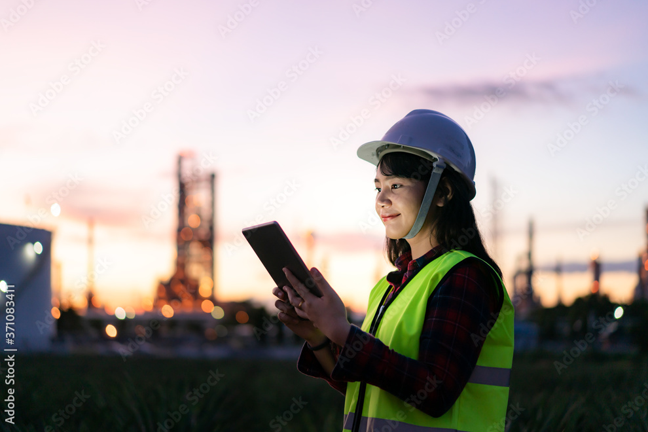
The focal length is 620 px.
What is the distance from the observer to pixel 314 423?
214 inches

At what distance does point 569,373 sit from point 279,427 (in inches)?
229

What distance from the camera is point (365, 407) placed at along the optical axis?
6.36 ft

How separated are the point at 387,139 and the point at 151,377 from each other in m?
6.69

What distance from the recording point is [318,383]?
28.1 ft

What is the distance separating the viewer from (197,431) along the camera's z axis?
14.5ft

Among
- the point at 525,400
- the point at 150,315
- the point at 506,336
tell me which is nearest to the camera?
the point at 506,336

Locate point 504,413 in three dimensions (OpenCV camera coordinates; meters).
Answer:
(0.54, 0.59, 1.85)

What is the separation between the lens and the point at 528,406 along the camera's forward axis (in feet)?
17.2

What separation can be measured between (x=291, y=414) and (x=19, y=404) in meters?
2.42

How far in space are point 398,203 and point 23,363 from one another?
10.4m

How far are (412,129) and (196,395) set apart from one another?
4.00 metres

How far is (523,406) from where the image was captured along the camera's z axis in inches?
207

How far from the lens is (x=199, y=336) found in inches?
2127

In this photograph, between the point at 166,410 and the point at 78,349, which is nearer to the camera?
the point at 166,410

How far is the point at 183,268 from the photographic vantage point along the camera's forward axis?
67.1m

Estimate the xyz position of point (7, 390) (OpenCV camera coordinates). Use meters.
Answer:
(-2.62, 1.44, 5.11)

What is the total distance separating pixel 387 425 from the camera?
1837 mm

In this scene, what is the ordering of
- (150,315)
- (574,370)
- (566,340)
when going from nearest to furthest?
(574,370) < (566,340) < (150,315)

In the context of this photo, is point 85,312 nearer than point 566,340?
No

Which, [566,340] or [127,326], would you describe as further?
[127,326]

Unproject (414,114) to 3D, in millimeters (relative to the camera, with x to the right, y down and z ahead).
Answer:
(327, -365, 2231)

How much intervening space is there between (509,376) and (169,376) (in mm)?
6290
